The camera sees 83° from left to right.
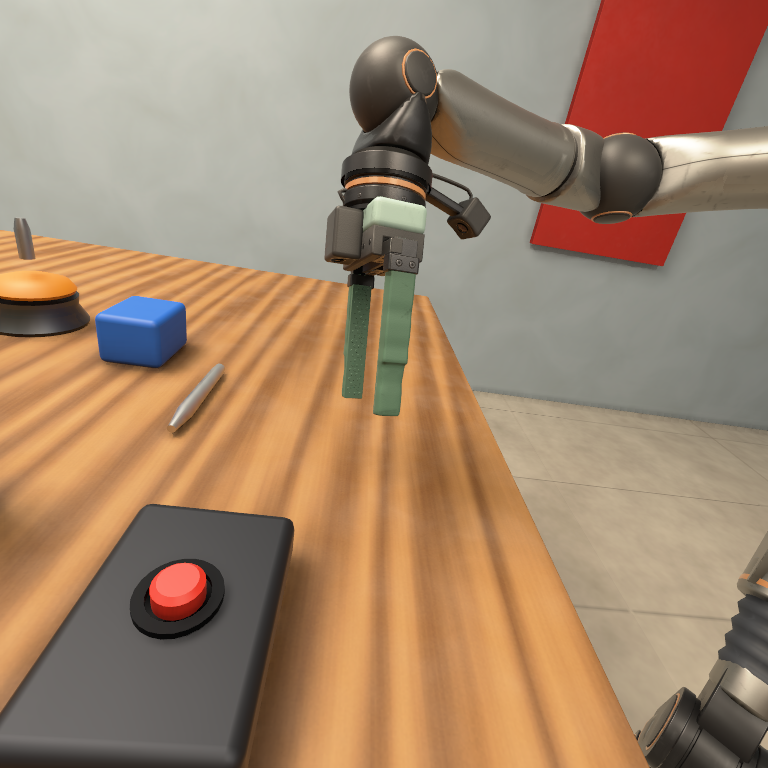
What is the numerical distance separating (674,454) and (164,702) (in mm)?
2586

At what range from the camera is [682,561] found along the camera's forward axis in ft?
4.94

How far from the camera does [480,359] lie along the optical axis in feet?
7.99

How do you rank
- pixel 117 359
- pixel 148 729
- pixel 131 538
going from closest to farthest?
pixel 148 729 → pixel 131 538 → pixel 117 359

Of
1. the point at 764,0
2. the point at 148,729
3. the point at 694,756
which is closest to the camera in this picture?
the point at 148,729

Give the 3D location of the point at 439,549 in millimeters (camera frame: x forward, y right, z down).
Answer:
(329, 42, 126)

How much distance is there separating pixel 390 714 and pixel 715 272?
9.104 ft

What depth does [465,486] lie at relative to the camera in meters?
0.41

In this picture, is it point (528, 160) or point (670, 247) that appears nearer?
point (528, 160)

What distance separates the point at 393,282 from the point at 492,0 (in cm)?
212.7

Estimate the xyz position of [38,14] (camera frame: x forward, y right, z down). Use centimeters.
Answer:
(172.6, -138.1, -147.7)

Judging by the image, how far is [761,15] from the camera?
5.775 feet

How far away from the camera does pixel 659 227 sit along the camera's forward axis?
2.11 metres

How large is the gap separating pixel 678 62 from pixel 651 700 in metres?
2.34

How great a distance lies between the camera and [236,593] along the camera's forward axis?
23.1 centimetres

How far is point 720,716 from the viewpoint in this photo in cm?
54.7

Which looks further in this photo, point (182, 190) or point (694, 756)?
point (182, 190)

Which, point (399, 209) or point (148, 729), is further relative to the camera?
point (399, 209)

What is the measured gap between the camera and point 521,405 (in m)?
2.44

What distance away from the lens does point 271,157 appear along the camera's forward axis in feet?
6.46

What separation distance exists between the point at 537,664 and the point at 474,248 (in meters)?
2.12

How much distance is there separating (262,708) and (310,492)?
0.536 feet

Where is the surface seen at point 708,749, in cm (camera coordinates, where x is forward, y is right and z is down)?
(53.5, 40.2, 45.3)
